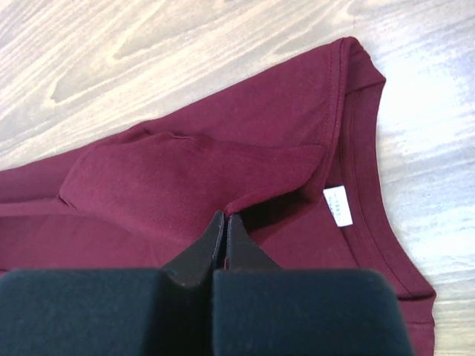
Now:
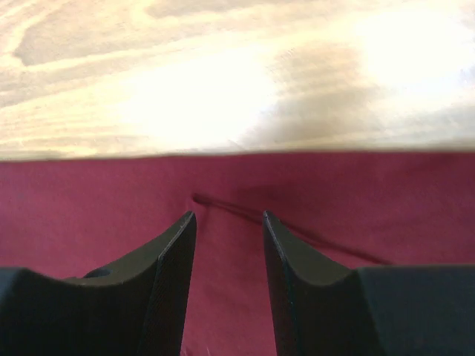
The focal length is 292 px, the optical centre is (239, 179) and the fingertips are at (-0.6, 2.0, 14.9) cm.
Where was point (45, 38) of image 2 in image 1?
[66, 84]
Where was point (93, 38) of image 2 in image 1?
[89, 78]
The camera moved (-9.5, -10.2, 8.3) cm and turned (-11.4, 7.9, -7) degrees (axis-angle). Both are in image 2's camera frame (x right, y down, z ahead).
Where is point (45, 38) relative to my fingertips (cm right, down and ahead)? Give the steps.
In image 1: (66, 84)
Lens distortion: small
Corrected for the turn = (66, 84) rotated by (11.4, -7.9, 7) degrees = (3, -29)
Disparity in y = -29 - 38 = -67 px
Pixels from centre = -29 - 179 = -208 px
Depth = (focal length * move down - pixels from centre * move ahead) / disparity = (292 * (-10.2) - (-208) * 8.3) / (-67) = (-2978.4 - (-1726.4)) / (-67) = -1252 / (-67) = 18.7 cm
Right of the camera: about -12.6 cm
Down from the camera: about -9.1 cm
Offset = (right, down, depth) - fingertips = (-12.6, -9.1, 18.7) - (-0.6, 2.0, 14.9) = (-12.0, -11.1, 3.8) cm
Is that point where the fingertips would close? no
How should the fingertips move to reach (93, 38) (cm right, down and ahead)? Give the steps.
In image 1: (89, 78)
Lens distortion: small
Corrected for the turn = (89, 78) rotated by (11.4, -7.9, 7) degrees = (34, -31)
Disparity in y = -31 - 38 = -69 px
Pixels from centre = -31 - 179 = -210 px
Depth = (focal length * move down - pixels from centre * move ahead) / disparity = (292 * (-10.2) - (-210) * 8.3) / (-69) = (-2978.4 - (-1743)) / (-69) = -1235.4 / (-69) = 17.9 cm
Right of the camera = (x - centre x) * depth / focal length = (93 - 239) * 17.9 / 292 = -8.9 cm
Down from the camera = (y - centre y) * depth / focal length = (38 - 179) * 17.9 / 292 = -8.6 cm
Offset = (right, down, depth) - fingertips = (-8.9, -8.6, 17.9) - (-0.6, 2.0, 14.9) = (-8.3, -10.6, 3.0) cm
Is that point where the fingertips would close? no
